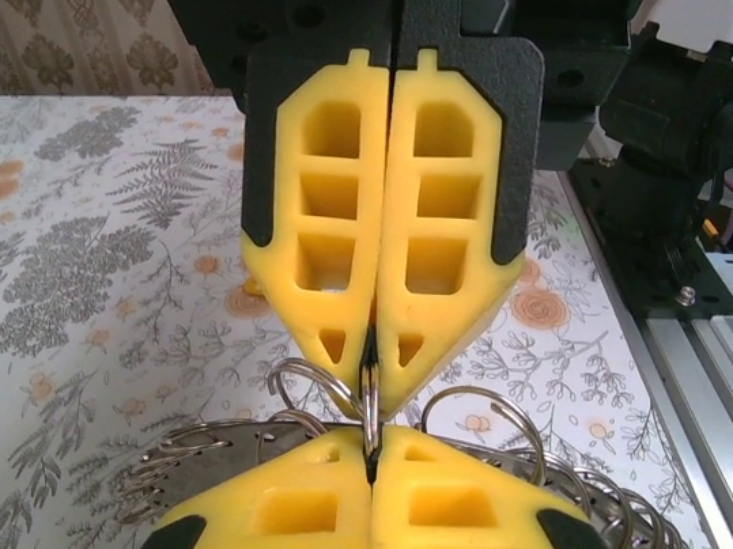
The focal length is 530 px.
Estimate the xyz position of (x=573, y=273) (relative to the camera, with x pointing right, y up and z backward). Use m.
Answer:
(0.155, 0.001, -0.398)

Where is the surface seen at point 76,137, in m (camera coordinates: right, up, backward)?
(-0.316, 0.149, -0.566)

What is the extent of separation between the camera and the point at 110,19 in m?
0.64

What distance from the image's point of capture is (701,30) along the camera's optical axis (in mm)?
313

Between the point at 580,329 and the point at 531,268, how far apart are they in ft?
0.21

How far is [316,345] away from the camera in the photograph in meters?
0.10

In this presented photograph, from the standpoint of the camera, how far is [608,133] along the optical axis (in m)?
0.38

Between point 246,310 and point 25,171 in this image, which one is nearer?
point 246,310

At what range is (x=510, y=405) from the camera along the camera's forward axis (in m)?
0.29

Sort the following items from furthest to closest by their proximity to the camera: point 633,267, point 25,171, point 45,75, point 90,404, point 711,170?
point 45,75 > point 25,171 > point 633,267 > point 711,170 > point 90,404

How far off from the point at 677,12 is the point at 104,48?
646 millimetres

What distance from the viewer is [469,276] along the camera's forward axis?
9.2cm

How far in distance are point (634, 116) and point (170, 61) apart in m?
0.57

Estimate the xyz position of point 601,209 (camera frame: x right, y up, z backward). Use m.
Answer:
(0.194, 0.054, -0.437)

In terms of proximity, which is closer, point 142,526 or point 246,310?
point 142,526

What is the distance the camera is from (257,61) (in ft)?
0.31

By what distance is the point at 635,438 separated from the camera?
0.30m

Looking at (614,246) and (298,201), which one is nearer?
(298,201)

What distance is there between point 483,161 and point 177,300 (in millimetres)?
331

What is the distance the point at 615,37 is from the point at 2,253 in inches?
18.41

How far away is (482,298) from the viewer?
9.2cm

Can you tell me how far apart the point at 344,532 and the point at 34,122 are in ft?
2.25

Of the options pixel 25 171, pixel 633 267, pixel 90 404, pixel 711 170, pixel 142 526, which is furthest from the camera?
pixel 25 171
